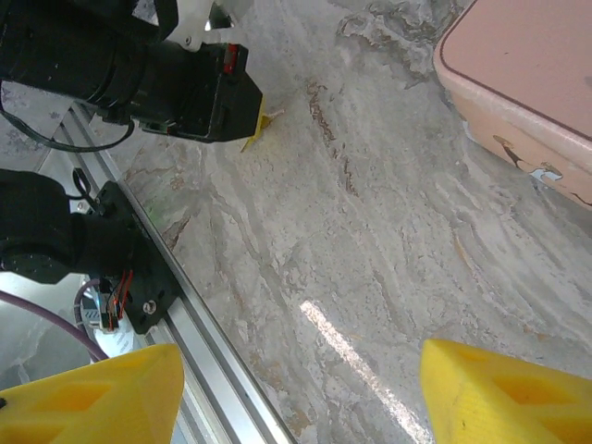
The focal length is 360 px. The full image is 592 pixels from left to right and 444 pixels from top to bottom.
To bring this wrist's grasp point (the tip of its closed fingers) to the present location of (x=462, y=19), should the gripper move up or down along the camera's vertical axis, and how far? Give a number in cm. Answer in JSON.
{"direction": "up", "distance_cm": 13.3}

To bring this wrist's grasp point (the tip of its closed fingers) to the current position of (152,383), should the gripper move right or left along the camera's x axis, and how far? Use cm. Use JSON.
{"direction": "left", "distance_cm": 3.2}

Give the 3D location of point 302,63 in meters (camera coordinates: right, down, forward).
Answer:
(0.005, -0.146, 0.332)

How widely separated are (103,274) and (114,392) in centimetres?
34.9

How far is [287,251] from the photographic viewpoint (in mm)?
301

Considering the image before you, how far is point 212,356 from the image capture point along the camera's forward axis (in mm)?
322

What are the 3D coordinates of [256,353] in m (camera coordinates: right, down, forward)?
(-0.034, 0.109, 0.297)

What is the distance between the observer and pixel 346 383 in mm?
253

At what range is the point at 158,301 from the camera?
14.10 inches

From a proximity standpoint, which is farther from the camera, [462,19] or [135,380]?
[462,19]

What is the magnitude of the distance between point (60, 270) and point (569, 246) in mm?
388

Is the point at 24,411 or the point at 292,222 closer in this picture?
the point at 24,411

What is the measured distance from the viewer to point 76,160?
532 mm

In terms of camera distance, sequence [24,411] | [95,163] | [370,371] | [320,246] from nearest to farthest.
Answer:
[24,411]
[370,371]
[320,246]
[95,163]

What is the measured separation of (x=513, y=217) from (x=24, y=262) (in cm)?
37.0

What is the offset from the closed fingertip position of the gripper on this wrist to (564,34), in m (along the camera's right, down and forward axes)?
(0.109, -0.113, 0.054)

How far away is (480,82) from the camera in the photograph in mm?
162

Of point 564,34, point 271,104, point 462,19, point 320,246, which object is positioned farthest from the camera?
point 271,104

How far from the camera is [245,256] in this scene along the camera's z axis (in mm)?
323

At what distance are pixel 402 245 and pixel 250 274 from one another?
0.135 meters

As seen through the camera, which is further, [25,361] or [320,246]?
[25,361]

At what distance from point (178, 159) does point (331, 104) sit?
19.0cm

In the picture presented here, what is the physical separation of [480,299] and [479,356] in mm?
158

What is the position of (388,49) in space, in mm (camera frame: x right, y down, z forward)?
(73, -138, 287)

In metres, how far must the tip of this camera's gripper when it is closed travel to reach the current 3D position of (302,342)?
0.193

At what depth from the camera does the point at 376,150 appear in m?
0.276

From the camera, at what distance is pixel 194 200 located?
37.4 cm
